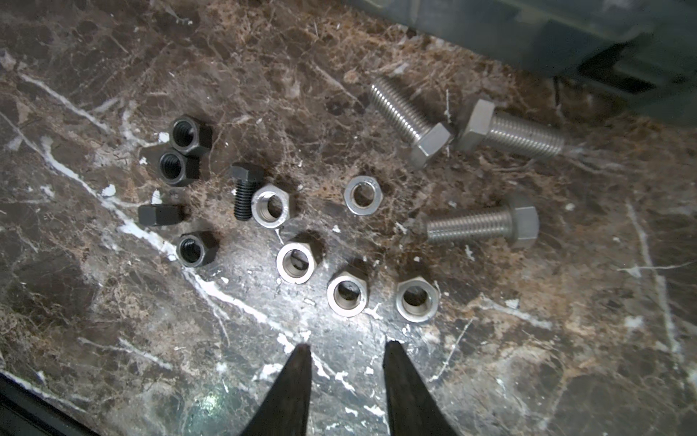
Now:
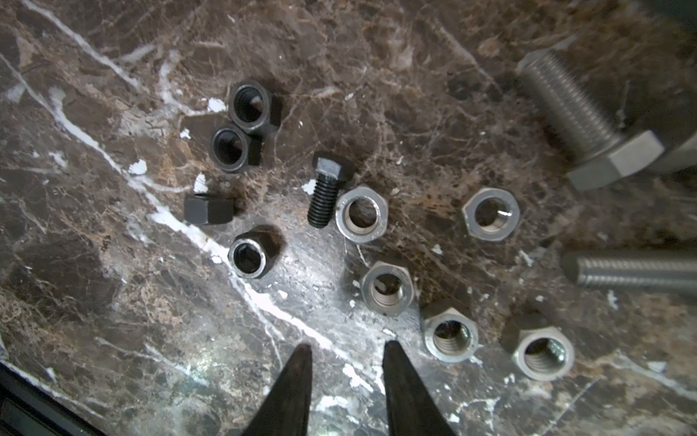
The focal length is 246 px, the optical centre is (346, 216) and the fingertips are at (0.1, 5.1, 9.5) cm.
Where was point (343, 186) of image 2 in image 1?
[258, 186]
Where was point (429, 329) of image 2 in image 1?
[331, 292]
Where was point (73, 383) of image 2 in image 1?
[60, 383]
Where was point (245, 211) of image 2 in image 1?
[191, 216]
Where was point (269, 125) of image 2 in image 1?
[201, 147]
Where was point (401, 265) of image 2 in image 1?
[305, 243]
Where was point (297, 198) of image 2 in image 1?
[229, 201]
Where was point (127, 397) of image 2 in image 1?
[105, 389]
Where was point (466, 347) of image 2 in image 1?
[357, 302]
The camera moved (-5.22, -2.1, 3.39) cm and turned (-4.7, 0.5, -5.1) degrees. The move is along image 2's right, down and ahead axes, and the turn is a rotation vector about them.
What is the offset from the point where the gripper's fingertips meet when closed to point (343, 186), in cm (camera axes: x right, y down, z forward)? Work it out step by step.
Match in image 1: (258, 186)
Lens distortion: small
Corrected for the turn = (258, 186) rotated by (4.7, -0.5, 5.1) degrees = (258, 157)
Shift in x = 258 - 343 = -85 px
Pixels from centre = 258 - 346 = -88 px
Depth = (focal length * move right - pixels from centre * move ahead) / shift = (246 * (-5.22) - (-88) * 3.39) / (-85) = (-1284.12 - (-298.32)) / (-85) = -985.8 / (-85) = 11.6 cm
Right of the camera = (x - centre x) * depth / focal length = (343 - 346) * 11.6 / 246 = -0.1 cm
Down from the camera = (y - centre y) * depth / focal length = (186 - 216) * 11.6 / 246 = -1.4 cm
Offset = (right, down, depth) - fingertips = (-0.1, -1.4, 11.6) - (0.1, 5.1, 9.5) = (-0.2, -6.5, 2.1) cm
Would the fingertips close on that exact spot? no
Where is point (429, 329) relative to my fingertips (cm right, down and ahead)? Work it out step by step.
Match in image 1: (331, 292)
Lens distortion: small
Corrected for the turn = (331, 292) rotated by (4.7, -0.5, 5.1) degrees = (324, 269)
Shift in x = 324 - 429 = -105 px
Pixels from centre = 324 - 346 = -22 px
Depth = (focal length * move right - pixels from centre * move ahead) / shift = (246 * (-5.22) - (-22) * 3.39) / (-105) = (-1284.12 - (-74.58)) / (-105) = -1209.54 / (-105) = 11.5 cm
Right of the camera ≈ 3.9 cm
Down from the camera ≈ 4.9 cm
Offset = (right, down, depth) - fingertips = (3.9, 4.9, 11.5) - (0.1, 5.1, 9.5) = (3.8, -0.2, 2.0) cm
Would the fingertips close on that exact spot? no
